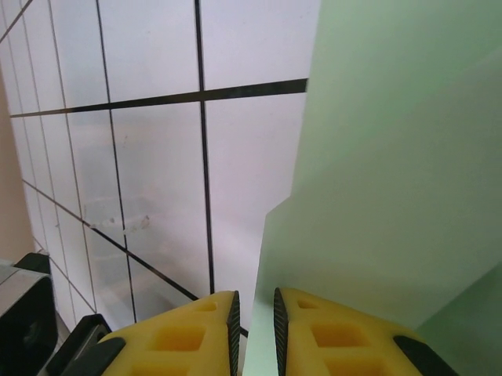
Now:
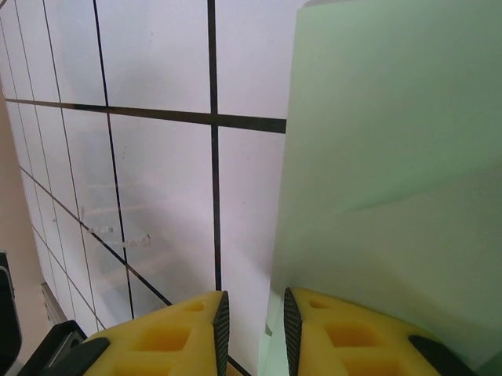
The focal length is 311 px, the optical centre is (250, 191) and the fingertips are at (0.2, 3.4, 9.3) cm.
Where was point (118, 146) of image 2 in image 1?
[119, 138]
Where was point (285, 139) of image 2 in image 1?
[260, 100]
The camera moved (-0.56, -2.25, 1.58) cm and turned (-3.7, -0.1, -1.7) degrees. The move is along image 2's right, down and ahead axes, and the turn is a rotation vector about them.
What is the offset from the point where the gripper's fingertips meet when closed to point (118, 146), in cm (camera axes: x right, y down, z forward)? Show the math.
Match in image 1: (119, 138)
Lens distortion: small
With the camera's turn undone = (119, 138) rotated by (3.7, 0.1, 1.7) degrees = (120, 113)
Parallax in y = 113 − 146 = -33 px
Pixels from centre = 113 − 191 = -78 px
Depth = (focal length × move down − pixels from centre × move ahead) ÷ parallax = (311 × (-2.25) − (-78) × 1.58) ÷ (-33) = (-699.75 − (-123.24)) ÷ (-33) = -576.51 ÷ (-33) = 17.5 cm
Right of the camera = (x − centre x) × depth ÷ focal length = (118 − 250) × 17.5 ÷ 311 = -7.4 cm
Down from the camera = (y − centre y) × depth ÷ focal length = (146 − 191) × 17.5 ÷ 311 = -2.5 cm
From the fingertips = (right, down, depth) − fingertips = (-7.4, -2.5, 17.5) − (0.2, 3.4, 9.3) = (-7.6, -5.9, 8.2) cm
Would the fingertips close on that exact spot? no
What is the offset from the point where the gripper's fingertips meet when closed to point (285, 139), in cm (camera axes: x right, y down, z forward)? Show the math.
Match in image 1: (260, 100)
Lens distortion: small
With the camera's turn undone = (260, 100) rotated by (3.7, 0.1, 1.7) degrees = (264, 78)
Parallax in y = 78 − 139 = -61 px
Pixels from centre = 78 − 191 = -113 px
Depth = (focal length × move down − pixels from centre × move ahead) ÷ parallax = (311 × (-2.25) − (-113) × 1.58) ÷ (-61) = (-699.75 − (-178.54)) ÷ (-61) = -521.21 ÷ (-61) = 8.5 cm
Right of the camera = (x − centre x) × depth ÷ focal length = (285 − 250) × 8.5 ÷ 311 = 1.0 cm
Down from the camera = (y − centre y) × depth ÷ focal length = (139 − 191) × 8.5 ÷ 311 = -1.4 cm
From the fingertips = (right, down, depth) − fingertips = (1.0, -1.4, 8.5) − (0.2, 3.4, 9.3) = (0.8, -4.8, -0.8) cm
Would the fingertips close on that exact spot? no
